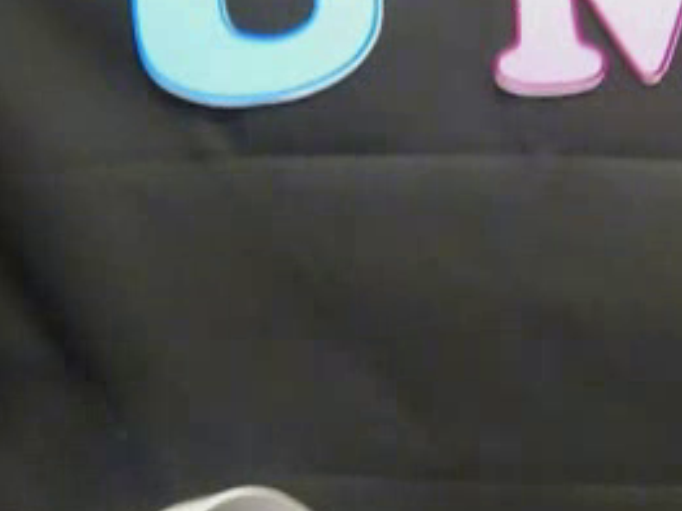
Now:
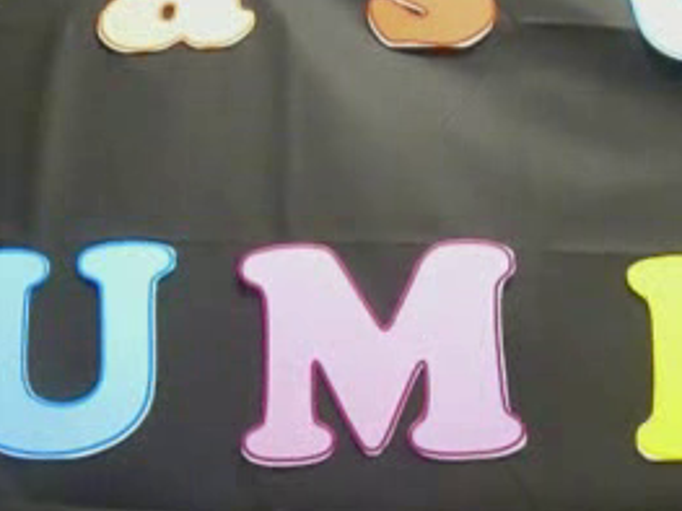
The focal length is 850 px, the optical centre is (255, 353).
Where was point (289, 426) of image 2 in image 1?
[549, 48]
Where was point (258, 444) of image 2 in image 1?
[514, 68]
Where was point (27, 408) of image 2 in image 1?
[232, 47]
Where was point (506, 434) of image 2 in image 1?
out of view
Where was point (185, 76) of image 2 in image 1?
out of view
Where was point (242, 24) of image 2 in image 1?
out of view
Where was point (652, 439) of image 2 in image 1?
out of view
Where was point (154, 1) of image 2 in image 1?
out of view
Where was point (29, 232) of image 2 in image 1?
out of view
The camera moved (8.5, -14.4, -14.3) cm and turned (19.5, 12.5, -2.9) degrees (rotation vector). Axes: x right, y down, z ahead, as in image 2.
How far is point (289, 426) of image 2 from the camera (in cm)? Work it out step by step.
Same point in image 1: (549, 48)
Lens distortion: too large to triangulate
Depth ≈ 102.4 cm
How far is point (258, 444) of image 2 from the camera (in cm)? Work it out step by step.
Same point in image 1: (514, 68)
Lens distortion: too large to triangulate
Depth ≈ 102.0 cm
